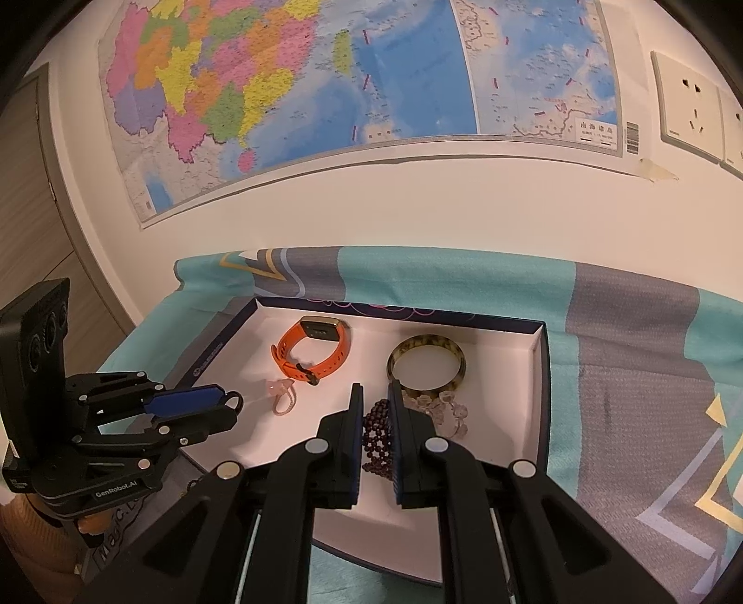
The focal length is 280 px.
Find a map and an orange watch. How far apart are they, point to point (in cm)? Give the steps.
Map: at (231, 103), depth ≈ 24.3 cm
Orange watch: at (318, 328), depth ≈ 26.0 cm
Difference across the image ≈ 30.4 cm
Depth difference = 26.0 - 24.3 = 1.7 cm
Straight-line distance = √(difference across the image² + depth difference²) = √(30.4² + 1.7²) = 30.4 cm
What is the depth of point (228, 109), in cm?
24.9
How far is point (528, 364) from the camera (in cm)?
19.9
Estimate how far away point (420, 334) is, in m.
0.238
